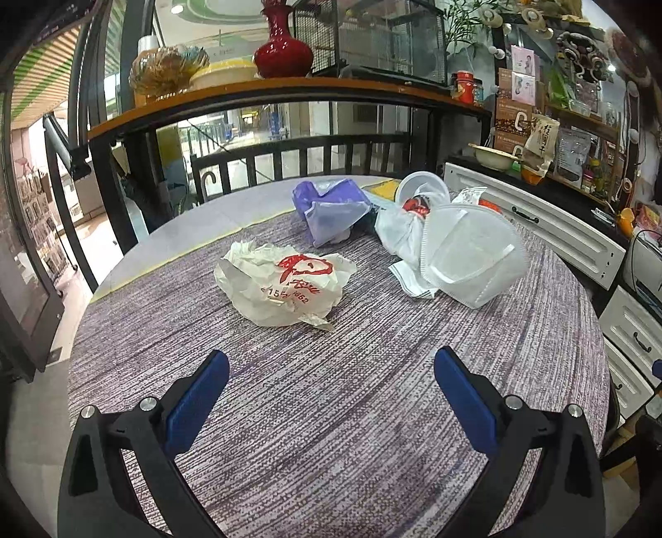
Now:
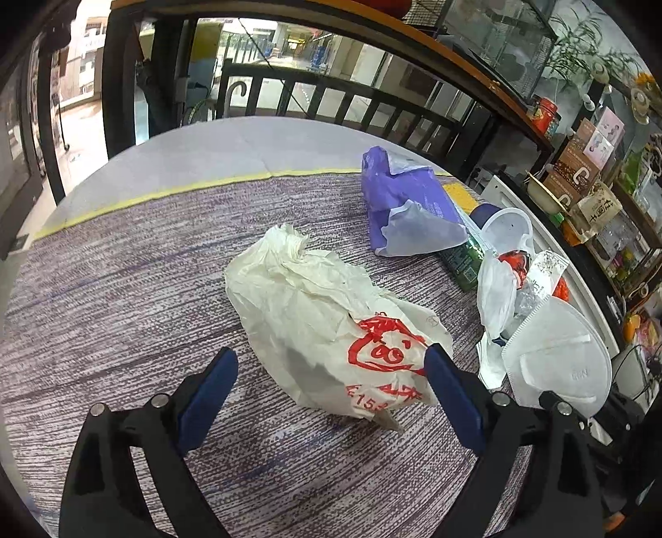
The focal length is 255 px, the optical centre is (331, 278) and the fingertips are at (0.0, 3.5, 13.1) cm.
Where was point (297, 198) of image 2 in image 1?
[260, 235]
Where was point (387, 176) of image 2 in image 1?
[316, 198]
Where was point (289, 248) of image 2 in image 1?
[243, 248]
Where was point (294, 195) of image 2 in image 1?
[258, 234]
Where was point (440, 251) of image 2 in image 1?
[356, 226]
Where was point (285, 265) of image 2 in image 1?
[242, 257]
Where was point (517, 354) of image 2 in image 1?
[430, 262]
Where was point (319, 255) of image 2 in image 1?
[263, 248]
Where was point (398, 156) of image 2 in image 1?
[322, 181]
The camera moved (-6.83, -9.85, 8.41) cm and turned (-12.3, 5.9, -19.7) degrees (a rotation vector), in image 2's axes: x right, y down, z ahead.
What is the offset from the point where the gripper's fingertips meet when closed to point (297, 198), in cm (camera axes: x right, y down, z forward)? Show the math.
Same point in image 1: (260, 235)
Lens distortion: small
Without the rotation = (260, 235) rotated by (12.3, -5.9, 19.7) degrees = (256, 145)
Shift in y = 145 - 198 = -53 px
Pixels from centre = 145 - 278 = -133 px
Depth = (focal length × move down - pixels from centre × move ahead) / shift = (255 × (-9.85) - (-133) × 8.41) / (-53) = (-2511.75 - (-1118.53)) / (-53) = -1393.22 / (-53) = 26.3 cm
Right of the camera ≈ -3.7 cm
Down from the camera ≈ -8.5 cm
From the fingertips = (right, down, depth) - fingertips = (-3.7, -8.5, 26.3) - (0.0, 3.5, 13.1) = (-3.7, -12.0, 13.2) cm
Between the fingers? no
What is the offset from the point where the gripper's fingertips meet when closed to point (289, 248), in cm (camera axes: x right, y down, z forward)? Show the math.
Same point in image 1: (243, 248)
Lens distortion: small
Without the rotation = (243, 248) rotated by (12.3, -5.9, 19.7) degrees = (233, 152)
Shift in y = 152 - 248 = -96 px
Pixels from centre = 152 - 278 = -126 px
Depth = (focal length × move down - pixels from centre × move ahead) / shift = (255 × (-9.85) - (-126) × 8.41) / (-96) = (-2511.75 - (-1059.66)) / (-96) = -1452.09 / (-96) = 15.1 cm
Right of the camera = (x - centre x) × depth / focal length = (289 - 331) × 15.1 / 255 = -2.5 cm
Down from the camera = (y - centre y) × depth / focal length = (248 - 278) × 15.1 / 255 = -1.8 cm
From the fingertips = (right, down, depth) - fingertips = (-2.5, -1.8, 15.1) - (0.0, 3.5, 13.1) = (-2.5, -5.3, 2.0) cm
Between the fingers? no
